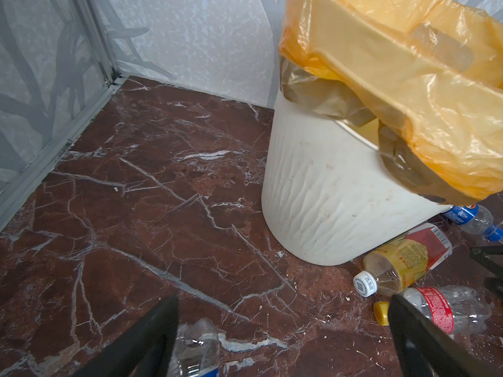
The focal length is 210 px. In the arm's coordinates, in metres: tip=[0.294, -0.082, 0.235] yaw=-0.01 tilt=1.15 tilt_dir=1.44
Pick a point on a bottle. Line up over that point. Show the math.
Bottle: pixel (450, 305)
Where the gripper would land: (234, 346)
Offset right in the picture: about 0.296 m
Offset up in the picture: about 0.042 m
Picture right, in the arm's axes = (cos(yaw), sin(yaw)) = (cos(-0.01), sin(-0.01)) = (1.000, -0.010)
Picture up, in the arm's axes = (-sin(yaw), cos(yaw)) = (0.010, 1.000)
Move = offset right * picture right + offset up * picture up = 0.296 * (1.000, -0.010) + 0.042 * (0.010, 1.000) = (0.296, 0.039) m
New position = tip + move = (0.294, -0.082) + (0.296, 0.039) = (0.590, -0.043) m
Length of the move = sqrt(0.296^2 + 0.039^2) = 0.299 m
Lined up before the move (within 0.02 m)? 0.299 >= 0.02, so no
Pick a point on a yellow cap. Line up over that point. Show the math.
Yellow cap: pixel (381, 307)
Where the gripper would land: (234, 346)
Offset right in the picture: about 0.207 m
Offset up in the picture: about 0.043 m
Picture right, in the arm's axes = (cos(yaw), sin(yaw)) = (cos(-0.01), sin(-0.01)) = (1.000, -0.010)
Picture up, in the arm's axes = (-sin(yaw), cos(yaw)) = (0.010, 1.000)
Move = offset right * picture right + offset up * picture up = 0.207 * (1.000, -0.010) + 0.043 * (0.010, 1.000) = (0.207, 0.041) m
New position = tip + move = (0.294, -0.082) + (0.207, 0.041) = (0.501, -0.041) m
Length of the move = sqrt(0.207^2 + 0.041^2) = 0.211 m
Lined up before the move (within 0.02 m)? 0.211 >= 0.02, so no
